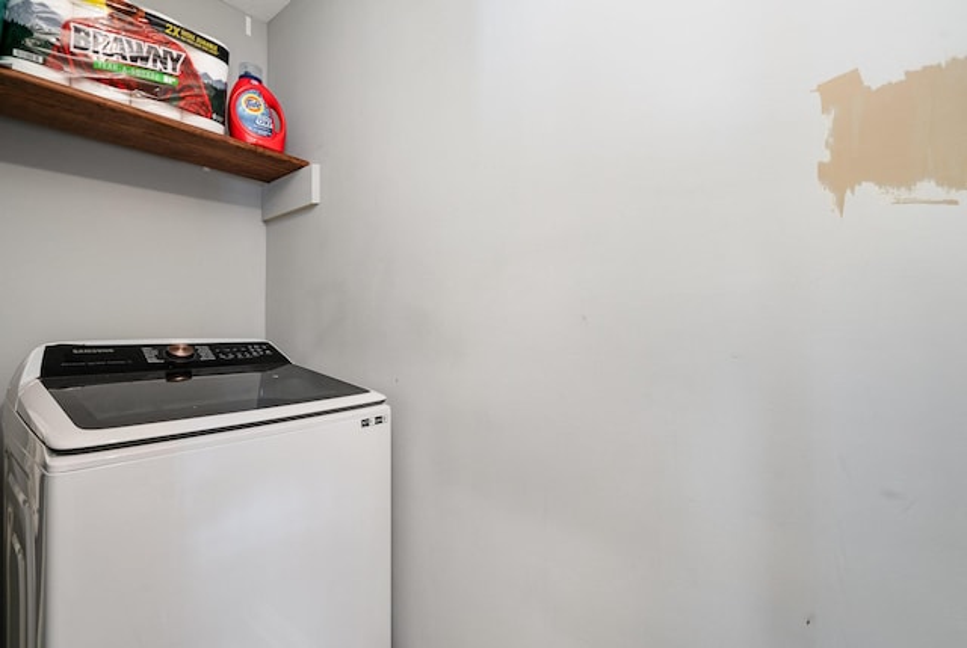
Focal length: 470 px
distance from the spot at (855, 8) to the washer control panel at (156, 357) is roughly 1.33 metres
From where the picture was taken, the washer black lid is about 0.93 metres away.
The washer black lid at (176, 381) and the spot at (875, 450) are 1.15 metres apart.
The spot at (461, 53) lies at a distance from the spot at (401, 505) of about 0.94 metres.
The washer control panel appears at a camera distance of 1.02 metres.
